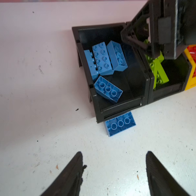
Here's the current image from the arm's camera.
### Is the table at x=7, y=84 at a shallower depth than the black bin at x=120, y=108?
no

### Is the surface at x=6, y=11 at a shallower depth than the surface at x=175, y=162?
no

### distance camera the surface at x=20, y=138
about 23.8 centimetres

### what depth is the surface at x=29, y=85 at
about 26.9 centimetres

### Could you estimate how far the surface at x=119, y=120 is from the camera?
about 23.6 centimetres

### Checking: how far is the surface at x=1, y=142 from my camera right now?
about 23.5 centimetres

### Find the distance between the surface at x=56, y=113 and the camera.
about 25.5 centimetres

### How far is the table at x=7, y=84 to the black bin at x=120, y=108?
about 24.4 centimetres

